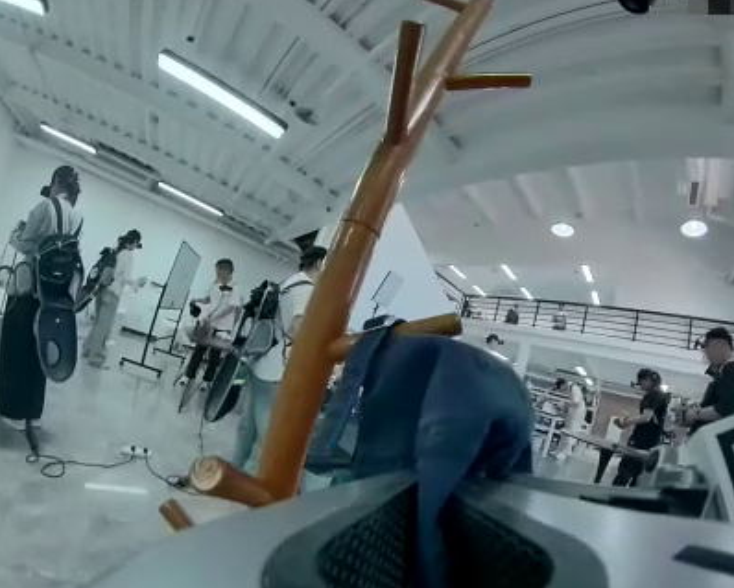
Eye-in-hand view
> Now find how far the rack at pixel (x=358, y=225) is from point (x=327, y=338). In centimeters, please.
About 7.9 cm
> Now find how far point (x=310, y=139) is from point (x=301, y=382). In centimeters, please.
About 310.6 cm
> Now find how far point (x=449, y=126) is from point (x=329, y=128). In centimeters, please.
About 114.2 cm
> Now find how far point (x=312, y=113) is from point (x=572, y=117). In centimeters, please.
About 175.2 cm
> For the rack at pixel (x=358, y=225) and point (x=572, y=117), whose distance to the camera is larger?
Point (x=572, y=117)
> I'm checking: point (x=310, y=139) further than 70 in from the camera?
Yep
